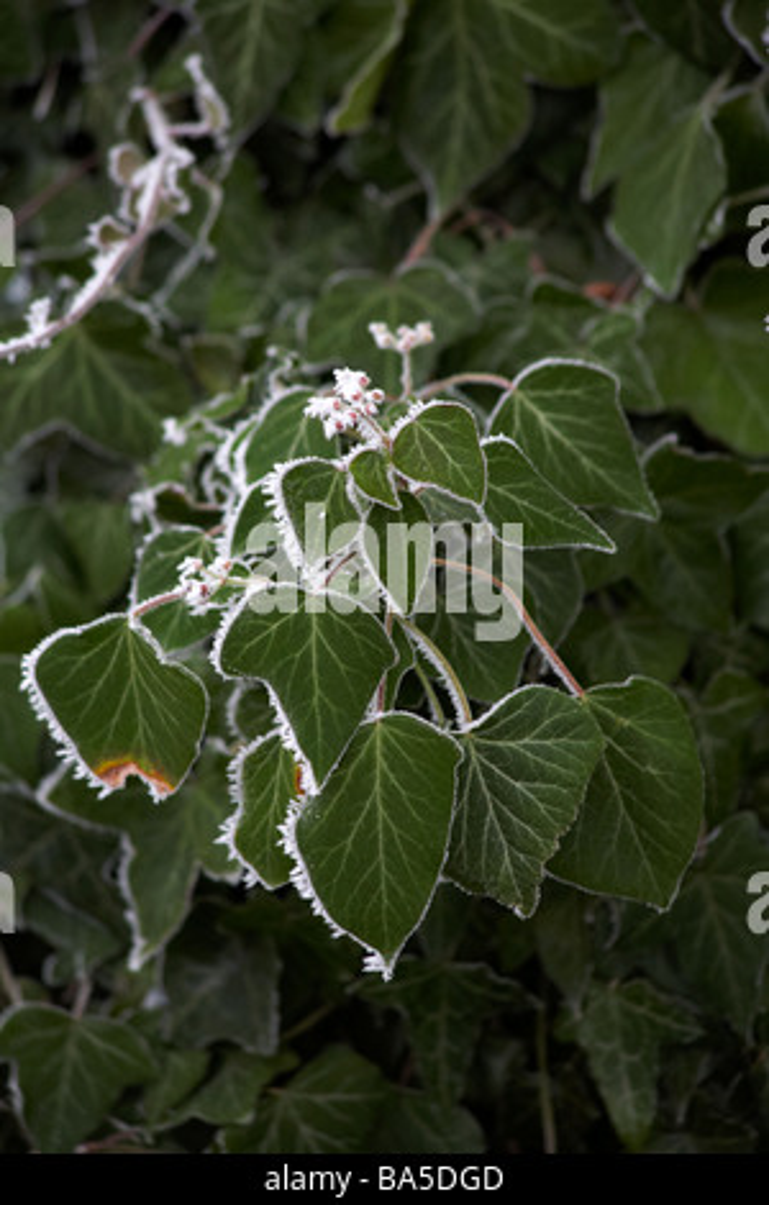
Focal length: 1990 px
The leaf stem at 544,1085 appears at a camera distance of 578 millimeters.
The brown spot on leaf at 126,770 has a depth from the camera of 455 millimeters.
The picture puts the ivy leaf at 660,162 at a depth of 589 millimeters.
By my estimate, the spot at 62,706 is 453 millimeters from the camera.
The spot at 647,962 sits 566 millimeters from the camera.
